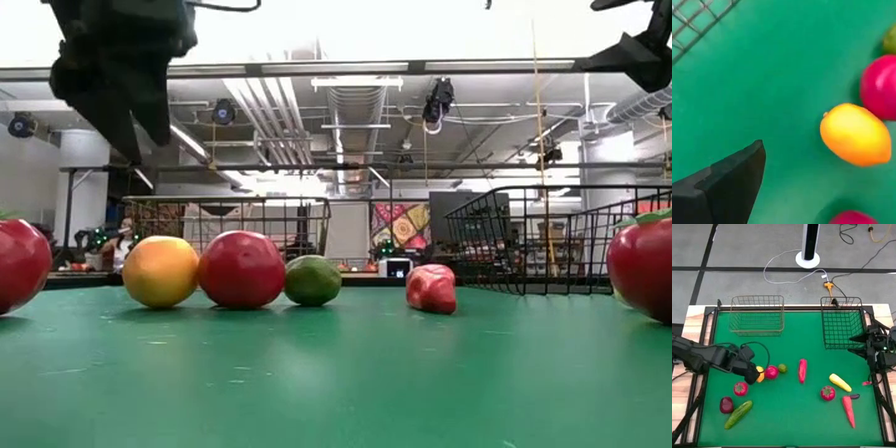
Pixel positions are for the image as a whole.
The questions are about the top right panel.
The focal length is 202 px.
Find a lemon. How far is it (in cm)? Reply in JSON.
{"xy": [855, 134], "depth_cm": 18.1}
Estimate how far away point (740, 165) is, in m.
0.077
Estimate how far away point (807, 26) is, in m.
0.242
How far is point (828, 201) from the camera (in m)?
0.226
